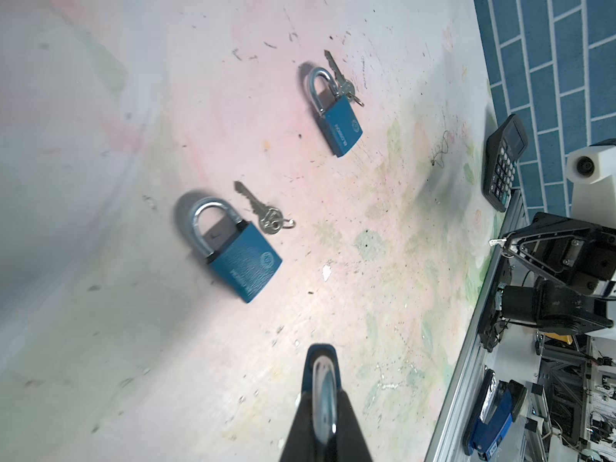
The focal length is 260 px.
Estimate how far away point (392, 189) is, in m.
0.29
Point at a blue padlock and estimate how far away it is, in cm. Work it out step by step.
Location: (246, 262)
Endpoints: (209, 267), (250, 223)
Apparent size = √((250 − 209)² + (267 − 223)²) = 60 px
Physical size ≈ 3.5 cm
Depth = focal length × physical size ÷ apparent size = 260 × 3.5 ÷ 60 = 15.2 cm
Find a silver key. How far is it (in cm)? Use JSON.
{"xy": [346, 85], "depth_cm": 23.8}
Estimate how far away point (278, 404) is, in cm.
19.8
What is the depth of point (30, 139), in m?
0.11
